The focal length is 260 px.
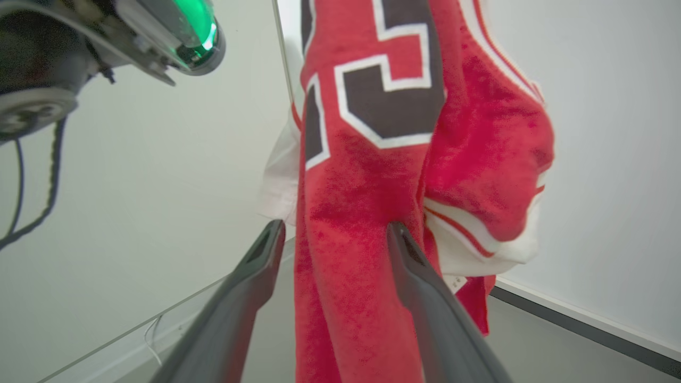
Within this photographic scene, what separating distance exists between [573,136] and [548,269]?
1.005ft

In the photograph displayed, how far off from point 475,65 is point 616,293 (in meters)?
0.690

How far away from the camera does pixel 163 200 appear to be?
1.985ft

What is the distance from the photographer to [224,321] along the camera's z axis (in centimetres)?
6.5

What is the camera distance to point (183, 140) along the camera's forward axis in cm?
60.8

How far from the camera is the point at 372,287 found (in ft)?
0.348

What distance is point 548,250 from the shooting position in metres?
0.572

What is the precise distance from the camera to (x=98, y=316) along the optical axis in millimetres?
558

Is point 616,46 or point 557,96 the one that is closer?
point 616,46

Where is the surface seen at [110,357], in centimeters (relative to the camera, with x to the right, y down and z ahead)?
(-51.0, 32.9, 55.8)

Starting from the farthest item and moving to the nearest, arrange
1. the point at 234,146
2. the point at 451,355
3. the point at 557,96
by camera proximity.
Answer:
the point at 234,146 → the point at 557,96 → the point at 451,355

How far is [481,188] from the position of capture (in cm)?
9.9

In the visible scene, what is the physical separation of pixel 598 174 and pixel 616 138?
0.069m

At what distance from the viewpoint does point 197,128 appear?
62.4cm

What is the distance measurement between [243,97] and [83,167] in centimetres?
38.0

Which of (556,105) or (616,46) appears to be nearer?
(616,46)

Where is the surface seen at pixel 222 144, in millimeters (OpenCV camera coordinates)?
(-300, -171, 671)

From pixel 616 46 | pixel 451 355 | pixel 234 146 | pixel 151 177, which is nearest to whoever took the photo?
pixel 451 355

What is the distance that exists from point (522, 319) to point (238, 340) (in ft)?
2.503

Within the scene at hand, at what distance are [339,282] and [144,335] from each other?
76.1 centimetres

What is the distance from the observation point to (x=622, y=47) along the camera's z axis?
1.194ft

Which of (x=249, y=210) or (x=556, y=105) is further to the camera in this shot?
(x=249, y=210)

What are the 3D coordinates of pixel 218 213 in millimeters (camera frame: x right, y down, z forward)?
(-325, 6, 701)
